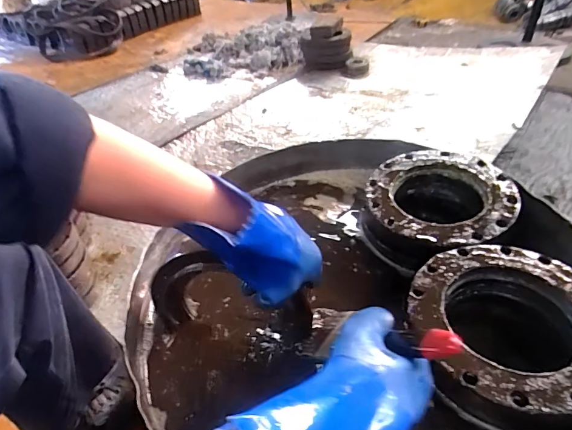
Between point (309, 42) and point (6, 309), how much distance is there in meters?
1.718

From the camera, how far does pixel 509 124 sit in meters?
1.353

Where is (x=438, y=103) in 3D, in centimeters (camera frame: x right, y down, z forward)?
(60.5, -44.5, 155.7)

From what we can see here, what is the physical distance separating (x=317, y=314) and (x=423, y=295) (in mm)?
136

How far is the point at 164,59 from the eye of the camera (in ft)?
7.335

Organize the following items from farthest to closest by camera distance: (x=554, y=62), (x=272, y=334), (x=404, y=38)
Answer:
1. (x=404, y=38)
2. (x=554, y=62)
3. (x=272, y=334)

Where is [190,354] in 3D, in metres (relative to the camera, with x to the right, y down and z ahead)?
(-0.118, 0.172, 0.476)

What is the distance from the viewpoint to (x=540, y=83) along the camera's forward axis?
147.3 centimetres

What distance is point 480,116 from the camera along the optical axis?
1417 millimetres

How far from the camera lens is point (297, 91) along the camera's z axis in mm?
1712

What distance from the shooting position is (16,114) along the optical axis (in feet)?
0.810

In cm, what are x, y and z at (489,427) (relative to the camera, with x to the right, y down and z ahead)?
(20.1, 21.1, 38.9)

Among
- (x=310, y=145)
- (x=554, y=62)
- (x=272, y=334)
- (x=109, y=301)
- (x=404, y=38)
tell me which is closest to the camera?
(x=272, y=334)

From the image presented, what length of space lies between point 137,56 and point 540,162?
88.07 inches

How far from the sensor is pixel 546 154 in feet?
4.076

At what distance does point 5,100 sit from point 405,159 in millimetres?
521

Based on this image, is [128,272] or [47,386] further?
[128,272]

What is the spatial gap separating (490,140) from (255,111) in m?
0.866

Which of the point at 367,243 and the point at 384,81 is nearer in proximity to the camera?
the point at 367,243

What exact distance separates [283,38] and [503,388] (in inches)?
79.90

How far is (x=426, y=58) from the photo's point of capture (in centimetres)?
179.2

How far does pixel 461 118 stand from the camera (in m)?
1.441
